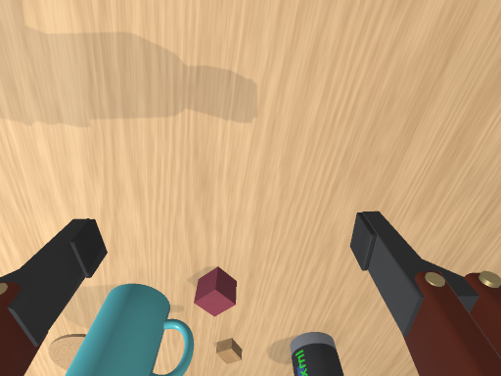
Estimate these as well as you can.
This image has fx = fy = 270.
To line the gripper up with the mug, it needs to move 4.1 in left.
To line the gripper up with the cube at pixel <215, 292>, it needs to move 0.9 in left.
To line the gripper up with the spot at <91, 44>, it needs to move 3.9 in left.
To line the gripper up with the spot at <489, 116>, it needs to move 8.0 in right.
To line the gripper up with the spot at <276, 84>, it needs to move 1.2 in right.
Ignoring sideways offset, the mug is ahead of the fingertips along the tool axis by 2.7 in.
Measured at the fingertips, my distance to the block at pixel <229, 351> is 12.0 in.
